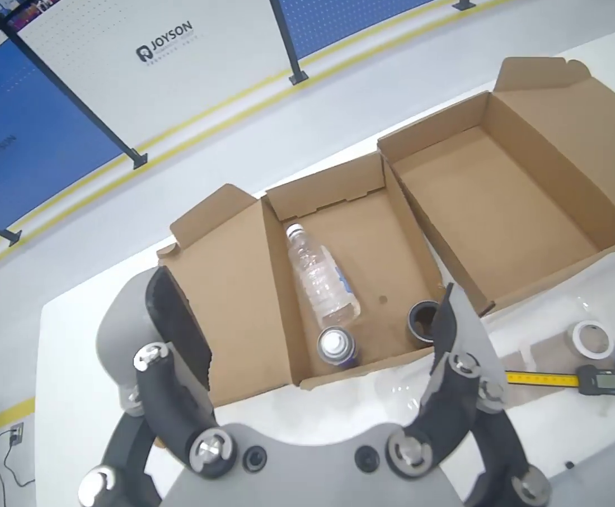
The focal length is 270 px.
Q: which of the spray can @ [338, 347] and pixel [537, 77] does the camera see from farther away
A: Pixel [537, 77]
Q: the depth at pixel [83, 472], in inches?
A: 15.8 in
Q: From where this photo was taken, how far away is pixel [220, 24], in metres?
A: 1.797 m
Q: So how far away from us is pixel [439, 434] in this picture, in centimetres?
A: 6.4 cm
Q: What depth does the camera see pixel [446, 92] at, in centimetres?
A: 166.6 cm
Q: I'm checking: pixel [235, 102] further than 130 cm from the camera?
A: Yes
